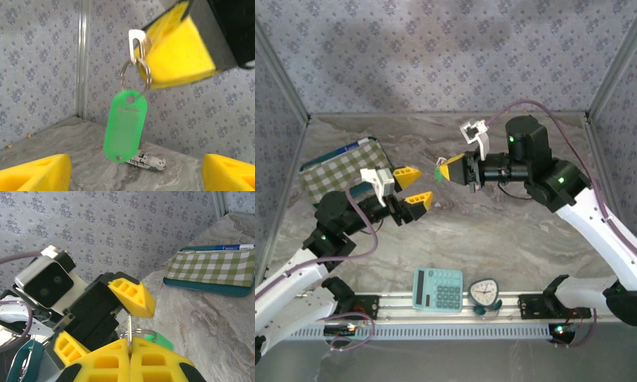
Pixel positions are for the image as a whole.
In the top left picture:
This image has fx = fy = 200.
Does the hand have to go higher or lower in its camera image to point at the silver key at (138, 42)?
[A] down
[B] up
B
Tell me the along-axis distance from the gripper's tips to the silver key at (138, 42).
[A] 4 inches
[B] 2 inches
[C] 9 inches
B
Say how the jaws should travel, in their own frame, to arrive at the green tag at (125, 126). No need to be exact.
Left: 0 inches / up: 0 inches / forward: 1 inch.
